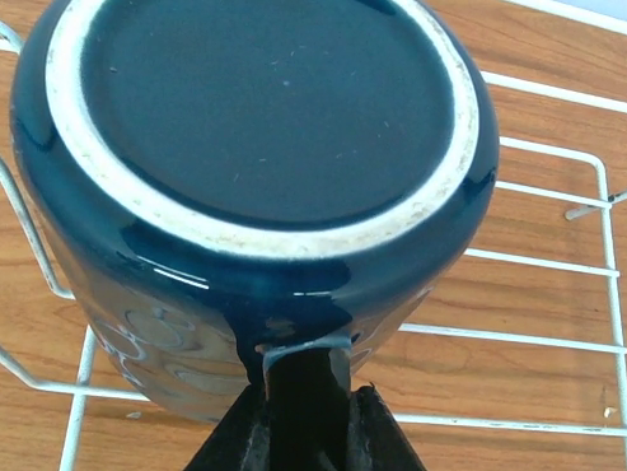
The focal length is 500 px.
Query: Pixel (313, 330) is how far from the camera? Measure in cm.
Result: 7 cm.
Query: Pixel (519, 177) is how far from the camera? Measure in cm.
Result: 23 cm.
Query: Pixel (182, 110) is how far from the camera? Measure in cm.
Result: 8 cm.
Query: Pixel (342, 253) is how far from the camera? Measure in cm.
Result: 7 cm.
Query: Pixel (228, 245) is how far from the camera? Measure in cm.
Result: 7 cm.
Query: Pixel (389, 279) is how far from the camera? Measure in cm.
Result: 7 cm.
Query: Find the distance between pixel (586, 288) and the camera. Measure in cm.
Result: 22 cm.
